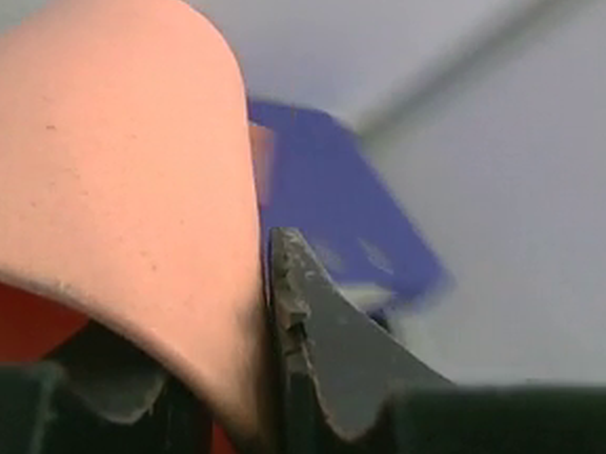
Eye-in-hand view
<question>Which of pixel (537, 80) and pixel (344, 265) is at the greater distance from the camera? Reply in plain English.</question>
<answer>Pixel (537, 80) lies farther out.</answer>
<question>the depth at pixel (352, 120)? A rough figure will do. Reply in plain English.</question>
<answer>Pixel (352, 120) sits about 116 cm away.</answer>
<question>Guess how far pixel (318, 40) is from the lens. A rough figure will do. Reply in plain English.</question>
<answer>It's 96 cm away.</answer>
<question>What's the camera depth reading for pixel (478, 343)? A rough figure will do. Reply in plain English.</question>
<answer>Maybe 103 cm.</answer>
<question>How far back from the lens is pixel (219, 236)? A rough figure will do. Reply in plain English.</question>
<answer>Looks like 11 cm.</answer>
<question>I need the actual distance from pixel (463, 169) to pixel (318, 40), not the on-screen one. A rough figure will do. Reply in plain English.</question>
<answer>Around 26 cm.</answer>
